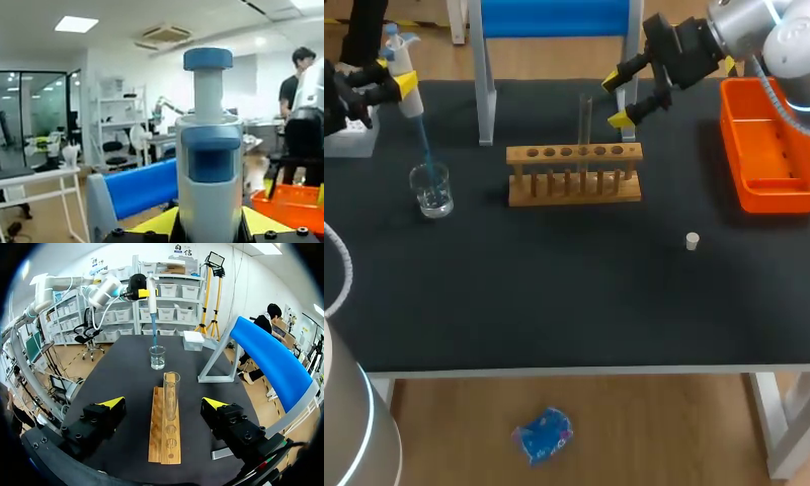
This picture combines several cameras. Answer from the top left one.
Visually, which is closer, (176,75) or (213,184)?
(213,184)

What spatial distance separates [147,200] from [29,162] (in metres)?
5.311

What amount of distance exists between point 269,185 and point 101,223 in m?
0.288

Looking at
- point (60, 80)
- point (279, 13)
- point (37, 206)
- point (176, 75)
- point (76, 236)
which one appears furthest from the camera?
point (176, 75)

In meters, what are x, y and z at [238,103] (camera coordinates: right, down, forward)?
(1.986, -0.479, 6.095)

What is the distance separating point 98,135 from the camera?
460.2cm

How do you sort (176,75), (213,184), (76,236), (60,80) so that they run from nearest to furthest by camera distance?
(213,184) < (76,236) < (60,80) < (176,75)

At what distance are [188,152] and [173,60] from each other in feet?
21.307

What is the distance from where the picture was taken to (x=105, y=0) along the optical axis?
287.5cm

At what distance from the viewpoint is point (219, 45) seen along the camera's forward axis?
471.7 centimetres

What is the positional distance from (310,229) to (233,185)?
63.7 cm

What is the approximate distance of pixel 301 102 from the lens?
0.459m

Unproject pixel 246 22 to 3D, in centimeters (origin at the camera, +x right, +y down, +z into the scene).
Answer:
(141.1, -174.1, 377.3)

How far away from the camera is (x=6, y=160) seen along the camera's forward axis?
467.6 cm

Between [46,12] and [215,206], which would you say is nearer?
[215,206]

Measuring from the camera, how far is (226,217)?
0.086 m

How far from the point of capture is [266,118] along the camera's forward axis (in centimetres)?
551.5

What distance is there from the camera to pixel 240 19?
3.695 meters

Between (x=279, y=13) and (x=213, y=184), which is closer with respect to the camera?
(x=213, y=184)

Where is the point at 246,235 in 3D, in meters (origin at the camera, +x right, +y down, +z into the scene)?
(0.032, 0.047, 0.086)

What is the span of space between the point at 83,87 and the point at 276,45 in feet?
14.059

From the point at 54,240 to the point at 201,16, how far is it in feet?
11.852

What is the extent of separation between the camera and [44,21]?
3.227 metres
